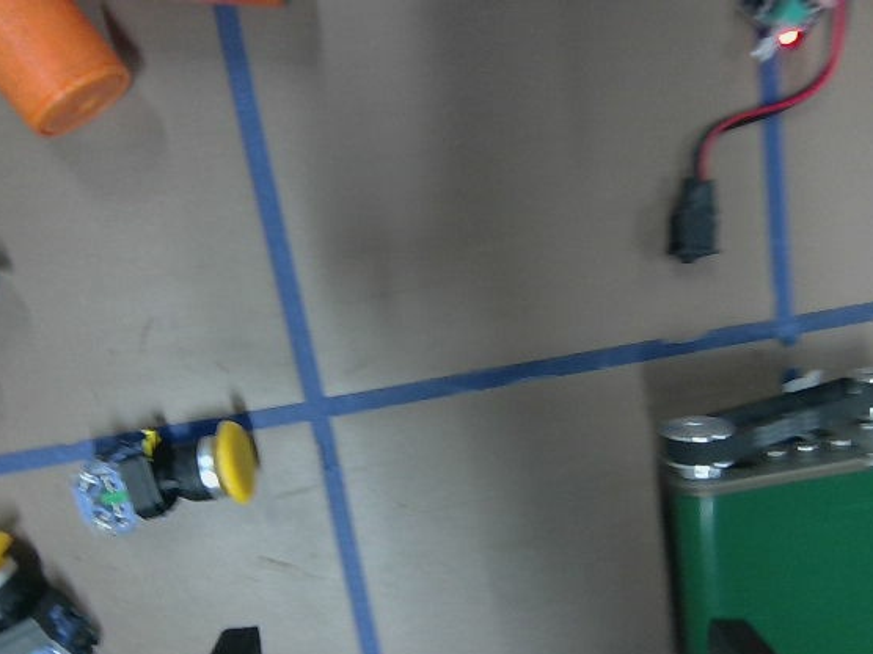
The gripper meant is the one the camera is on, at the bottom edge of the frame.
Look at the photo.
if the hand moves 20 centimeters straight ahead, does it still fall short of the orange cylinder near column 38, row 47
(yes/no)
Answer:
No.
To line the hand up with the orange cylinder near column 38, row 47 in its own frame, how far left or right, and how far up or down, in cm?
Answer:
15.2 to the left, 16.5 up
